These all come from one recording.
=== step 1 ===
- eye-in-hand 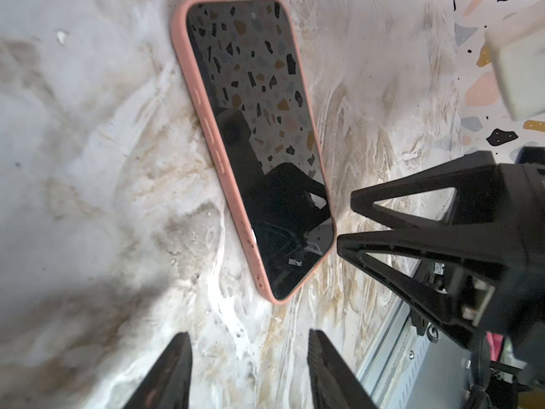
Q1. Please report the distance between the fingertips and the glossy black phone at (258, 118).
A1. about 10.1 centimetres

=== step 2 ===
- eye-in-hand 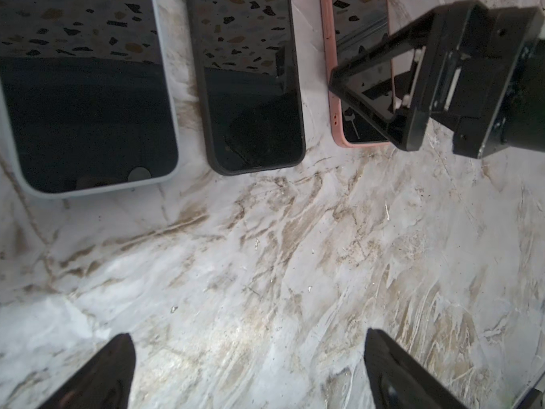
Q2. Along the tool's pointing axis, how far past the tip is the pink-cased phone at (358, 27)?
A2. about 20.0 centimetres

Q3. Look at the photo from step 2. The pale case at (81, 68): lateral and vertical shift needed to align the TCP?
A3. left by 8.0 centimetres, up by 8.1 centimetres

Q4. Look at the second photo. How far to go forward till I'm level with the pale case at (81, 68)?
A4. about 8.2 centimetres

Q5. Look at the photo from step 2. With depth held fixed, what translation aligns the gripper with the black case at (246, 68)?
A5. left by 0.0 centimetres, up by 7.9 centimetres

